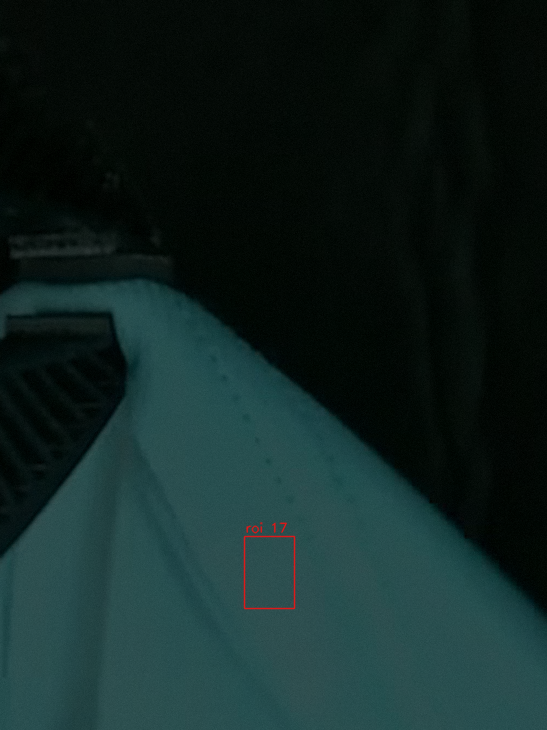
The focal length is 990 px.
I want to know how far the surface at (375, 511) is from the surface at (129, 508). 4 cm.
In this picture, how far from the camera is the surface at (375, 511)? 13 cm.
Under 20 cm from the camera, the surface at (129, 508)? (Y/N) Y.
